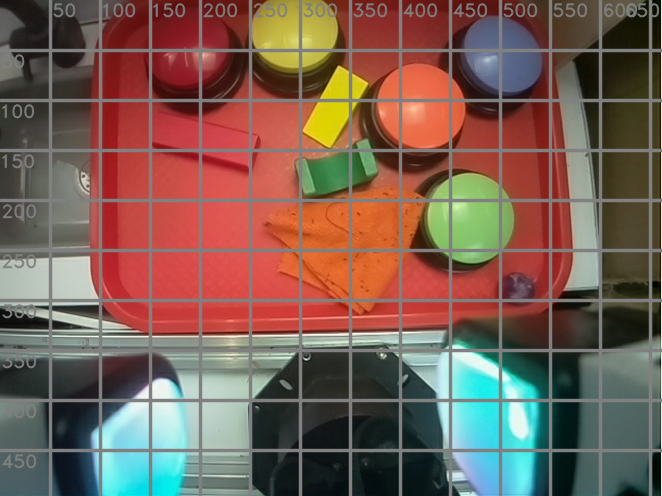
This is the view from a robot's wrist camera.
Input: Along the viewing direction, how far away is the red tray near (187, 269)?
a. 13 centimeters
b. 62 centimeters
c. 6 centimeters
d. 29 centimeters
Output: d
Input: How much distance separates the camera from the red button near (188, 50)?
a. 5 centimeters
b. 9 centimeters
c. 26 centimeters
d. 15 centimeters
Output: c
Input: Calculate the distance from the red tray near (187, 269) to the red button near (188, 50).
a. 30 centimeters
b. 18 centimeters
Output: b
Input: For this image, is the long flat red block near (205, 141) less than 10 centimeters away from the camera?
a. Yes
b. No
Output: b
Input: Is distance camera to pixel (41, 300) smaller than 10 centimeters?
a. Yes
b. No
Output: b
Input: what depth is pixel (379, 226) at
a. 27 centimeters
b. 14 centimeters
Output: a
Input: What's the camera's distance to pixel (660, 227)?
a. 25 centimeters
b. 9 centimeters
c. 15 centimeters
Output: a
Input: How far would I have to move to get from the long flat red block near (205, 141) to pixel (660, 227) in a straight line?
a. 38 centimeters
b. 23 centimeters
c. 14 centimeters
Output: a
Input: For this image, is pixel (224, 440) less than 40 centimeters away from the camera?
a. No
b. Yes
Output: b
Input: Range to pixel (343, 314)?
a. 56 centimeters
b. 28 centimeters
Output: b
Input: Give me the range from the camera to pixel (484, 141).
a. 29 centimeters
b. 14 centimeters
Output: a
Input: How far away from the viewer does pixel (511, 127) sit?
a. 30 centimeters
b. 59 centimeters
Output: a
